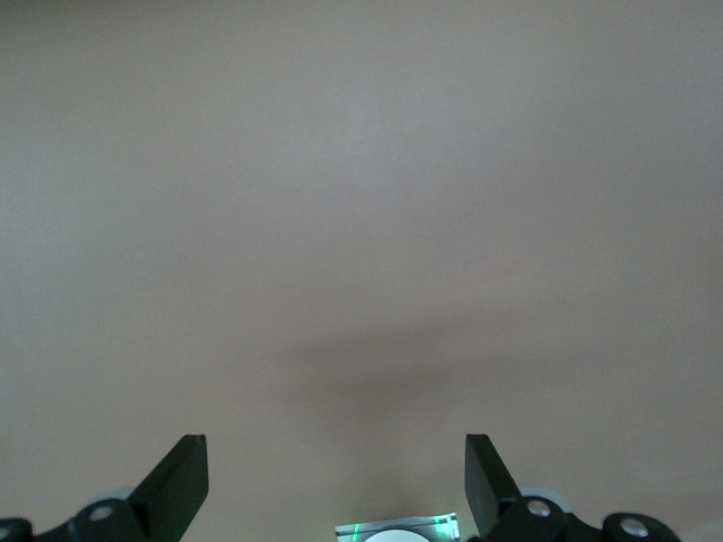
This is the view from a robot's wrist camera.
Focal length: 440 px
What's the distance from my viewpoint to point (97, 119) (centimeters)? 62.1 centimeters
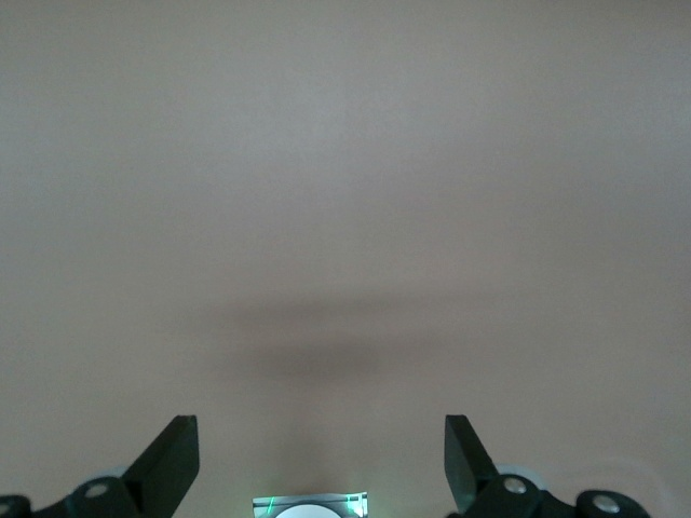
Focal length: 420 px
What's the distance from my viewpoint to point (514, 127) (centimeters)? 61.6 centimeters
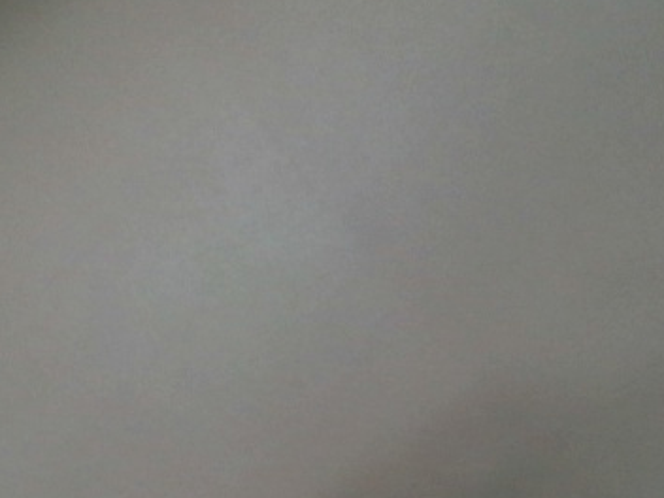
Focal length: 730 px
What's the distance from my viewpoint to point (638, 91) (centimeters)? 55.4 centimeters
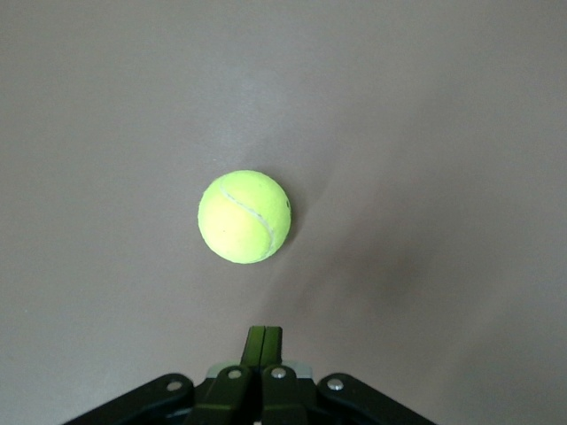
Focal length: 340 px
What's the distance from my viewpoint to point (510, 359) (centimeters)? 27.8 centimeters
